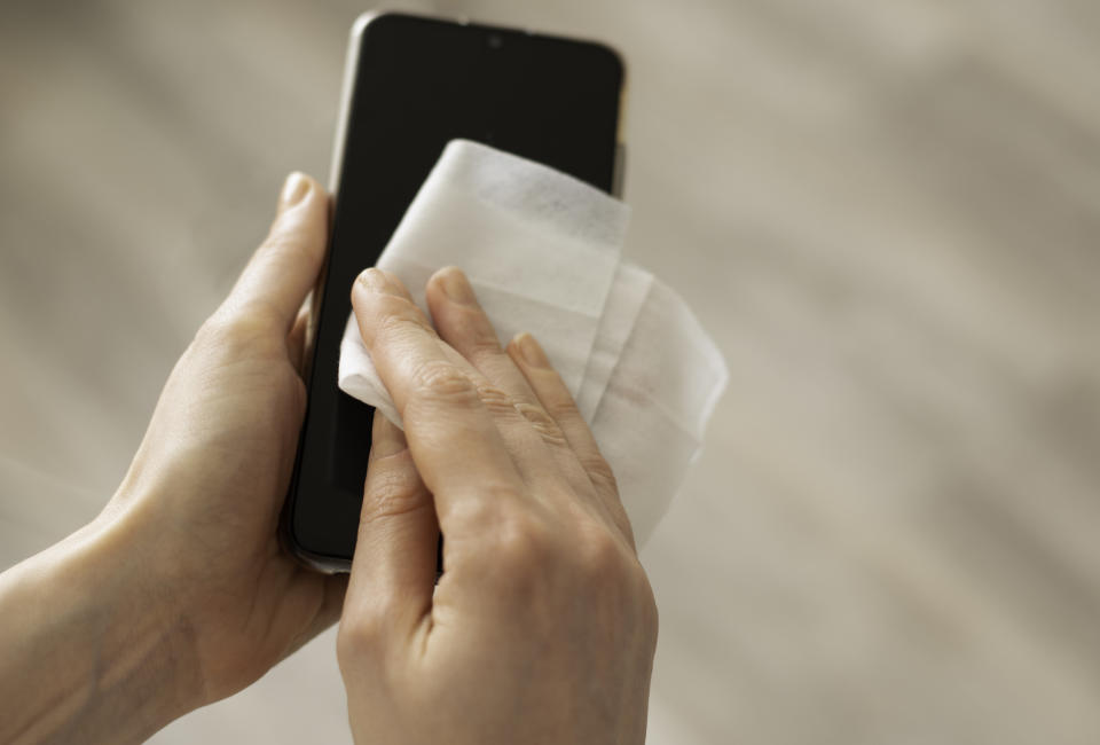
### Let me know the depth of the smartphone.
1) 0.784 m
2) 1.201 m
3) 0.511 m
4) 0.333 m
4

### Estimate how far from the lens the surface at (717, 528) is.
1) 0.271 m
2) 0.411 m
2

### Given the white cleaning wipe @ (565, 308) and the surface at (12, 383), return the one closer to the camera.
1) the white cleaning wipe @ (565, 308)
2) the surface at (12, 383)
1

